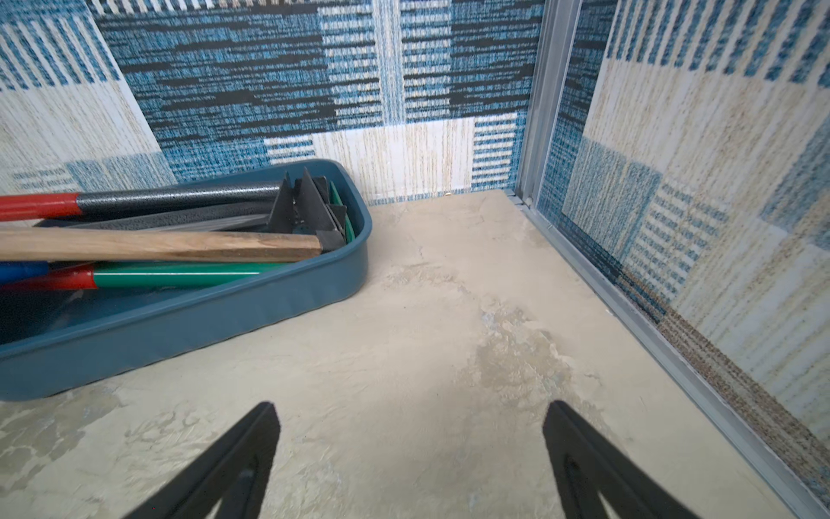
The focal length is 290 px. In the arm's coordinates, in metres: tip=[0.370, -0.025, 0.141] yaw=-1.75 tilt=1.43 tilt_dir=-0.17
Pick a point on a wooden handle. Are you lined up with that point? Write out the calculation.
Wooden handle: pixel (157, 245)
Going straight down, the gripper lands: below the picture
Offset right in the picture ≈ -0.212 m
Offset up in the picture ≈ 0.152 m
Picture right, in the arm's axes = (cos(yaw), sin(yaw)) = (cos(-1.75), sin(-1.75)) = (-0.178, -0.984)
Picture up, in the arm's axes = (-sin(yaw), cos(yaw)) = (0.984, -0.178)
Move = offset right * picture right + offset up * picture up = -0.212 * (-0.178, -0.984) + 0.152 * (0.984, -0.178) = (0.187, 0.182) m
Target = tip + move = (0.370, -0.025) + (0.187, 0.182) = (0.557, 0.157) m
Distance to move = sqrt(0.187^2 + 0.182^2) = 0.261 m
Lined up (within 0.02 m)? 0.261 >= 0.02, so no
